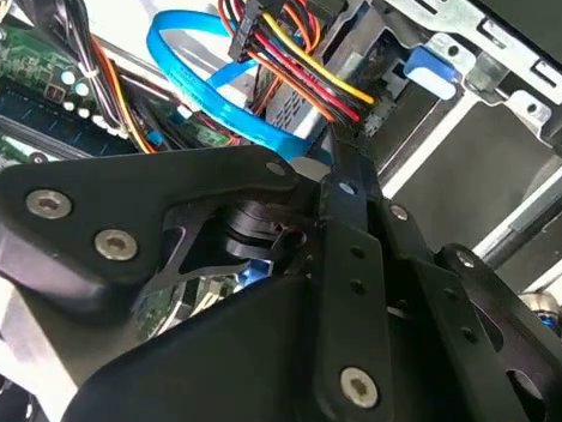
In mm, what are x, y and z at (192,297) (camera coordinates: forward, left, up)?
(324, 58, -57)

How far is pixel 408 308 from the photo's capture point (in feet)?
0.32

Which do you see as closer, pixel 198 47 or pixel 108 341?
pixel 108 341

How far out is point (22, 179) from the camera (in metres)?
0.08

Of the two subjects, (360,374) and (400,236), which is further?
(400,236)

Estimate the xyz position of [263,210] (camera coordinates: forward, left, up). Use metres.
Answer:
(0.107, 0.004, 0.000)

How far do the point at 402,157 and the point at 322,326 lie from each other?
4.33 inches

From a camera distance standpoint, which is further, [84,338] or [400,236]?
[400,236]

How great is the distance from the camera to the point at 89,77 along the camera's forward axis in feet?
0.75

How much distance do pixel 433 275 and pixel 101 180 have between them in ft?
0.22

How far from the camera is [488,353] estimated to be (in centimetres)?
8.1

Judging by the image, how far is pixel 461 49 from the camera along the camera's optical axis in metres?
0.14

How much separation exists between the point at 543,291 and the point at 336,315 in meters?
0.44

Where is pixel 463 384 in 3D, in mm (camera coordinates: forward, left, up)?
(73, -28, -27)

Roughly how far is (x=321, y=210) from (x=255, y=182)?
0.02m

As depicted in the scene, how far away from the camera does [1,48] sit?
11.01 inches

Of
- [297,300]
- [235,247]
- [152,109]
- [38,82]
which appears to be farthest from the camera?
[38,82]

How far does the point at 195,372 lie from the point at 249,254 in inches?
1.82

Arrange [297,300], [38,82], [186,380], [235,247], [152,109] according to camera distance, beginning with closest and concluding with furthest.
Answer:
[186,380] → [297,300] → [235,247] → [152,109] → [38,82]

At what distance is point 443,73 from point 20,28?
0.25 meters

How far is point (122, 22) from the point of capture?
28.7 centimetres

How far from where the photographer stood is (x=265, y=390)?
0.07 m

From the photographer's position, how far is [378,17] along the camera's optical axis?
15.5 cm
